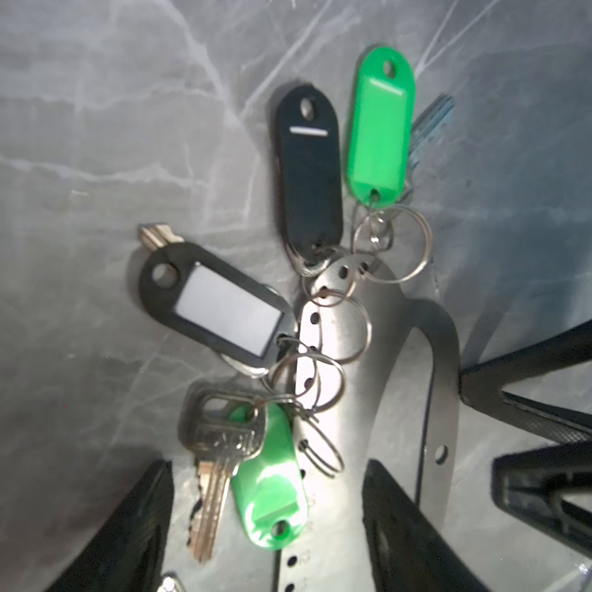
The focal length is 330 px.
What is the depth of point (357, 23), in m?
0.107
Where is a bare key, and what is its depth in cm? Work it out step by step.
Position in the image: (225, 442)
Edge pixels: (215, 536), (224, 386)
Span in pixels = √((224 - 215)² + (536 - 386)²) = 150 px
Real span ≈ 4.6 cm
Distance = focal length · real span / span in pixels = 330 · 4.6 / 150 = 10.1 cm
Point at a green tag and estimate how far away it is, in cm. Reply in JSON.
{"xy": [383, 114], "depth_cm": 11.0}
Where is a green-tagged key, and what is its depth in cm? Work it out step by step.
Position in the image: (268, 479)
Edge pixels: (231, 486), (299, 471)
Span in pixels = √((299 - 231)² + (486 - 471)²) = 70 px
Real span ≈ 2.2 cm
Distance = focal length · real span / span in pixels = 330 · 2.2 / 70 = 10.4 cm
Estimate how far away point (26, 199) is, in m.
0.078
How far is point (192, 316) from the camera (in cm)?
9.3
